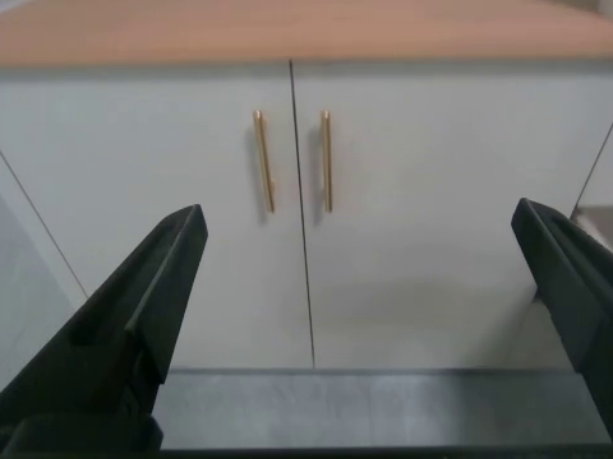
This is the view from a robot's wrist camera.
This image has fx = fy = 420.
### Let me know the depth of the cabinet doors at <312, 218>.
63.3 centimeters

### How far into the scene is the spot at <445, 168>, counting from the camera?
56.4 centimeters

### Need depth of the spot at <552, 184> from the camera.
57.3 centimeters

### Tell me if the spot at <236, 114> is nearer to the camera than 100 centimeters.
Yep

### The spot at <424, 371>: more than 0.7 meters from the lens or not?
Yep

